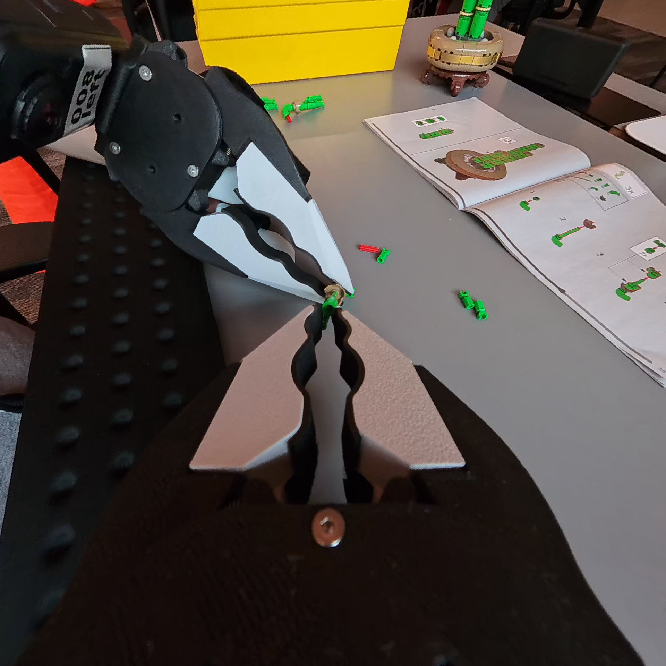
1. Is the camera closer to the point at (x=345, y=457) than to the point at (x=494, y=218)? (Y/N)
Y
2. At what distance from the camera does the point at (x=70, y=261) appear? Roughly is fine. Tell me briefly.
About 19 cm.
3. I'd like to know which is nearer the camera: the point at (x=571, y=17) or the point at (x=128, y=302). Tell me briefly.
Looks like the point at (x=128, y=302).
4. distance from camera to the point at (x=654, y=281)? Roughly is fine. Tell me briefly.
22 cm or so.
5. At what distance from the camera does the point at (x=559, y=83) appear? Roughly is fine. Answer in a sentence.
The point at (x=559, y=83) sits about 40 cm away.
